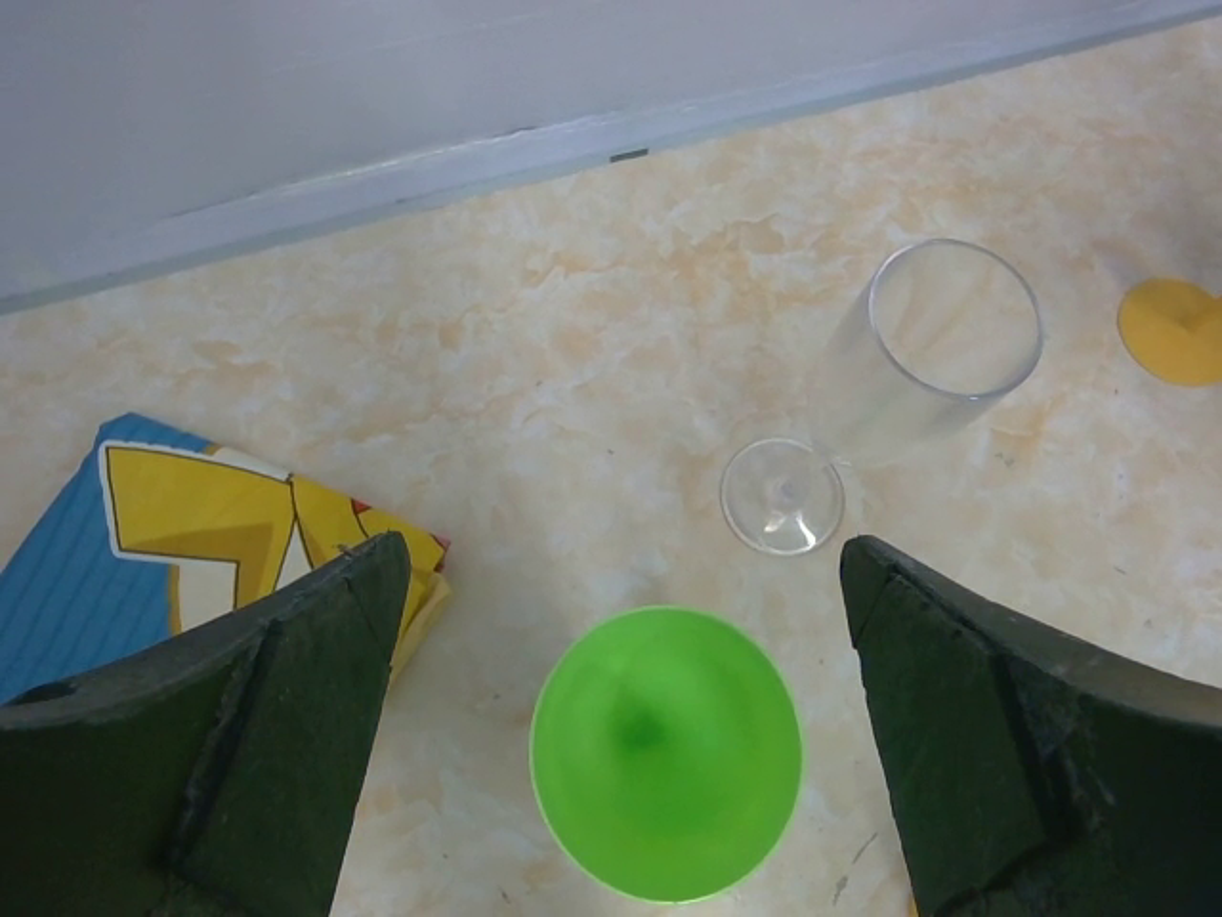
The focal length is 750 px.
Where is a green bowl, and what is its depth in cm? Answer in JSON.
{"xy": [663, 730], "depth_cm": 25.4}
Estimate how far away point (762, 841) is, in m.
0.215
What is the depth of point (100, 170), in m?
0.406
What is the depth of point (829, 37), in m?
0.484
